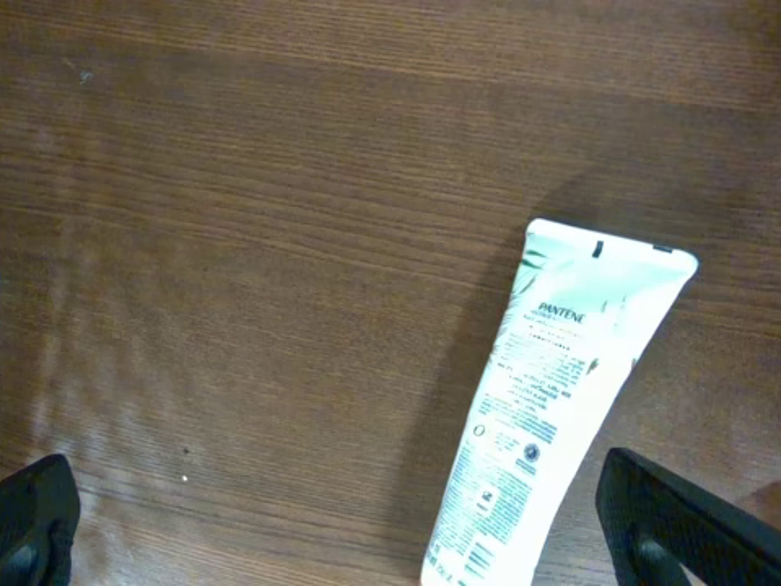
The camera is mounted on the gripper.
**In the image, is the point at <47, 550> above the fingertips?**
no

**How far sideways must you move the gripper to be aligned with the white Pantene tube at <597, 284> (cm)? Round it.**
right 11

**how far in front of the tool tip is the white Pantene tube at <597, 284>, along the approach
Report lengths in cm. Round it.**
14

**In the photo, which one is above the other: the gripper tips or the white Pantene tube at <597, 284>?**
the white Pantene tube at <597, 284>

